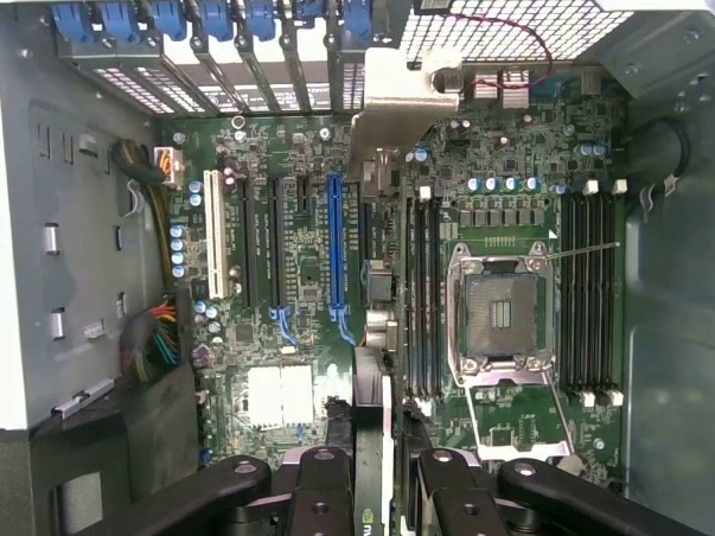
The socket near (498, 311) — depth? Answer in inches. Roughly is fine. Roughly 13 inches from the viewpoint.
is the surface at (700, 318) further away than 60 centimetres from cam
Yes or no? no
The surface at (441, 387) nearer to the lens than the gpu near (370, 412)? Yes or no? no
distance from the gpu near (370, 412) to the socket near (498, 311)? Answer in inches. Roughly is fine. I get 9 inches.
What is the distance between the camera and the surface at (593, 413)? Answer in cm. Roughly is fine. Maybe 34 centimetres.
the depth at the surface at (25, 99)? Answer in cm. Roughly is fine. The camera is 19 centimetres from the surface at (25, 99).
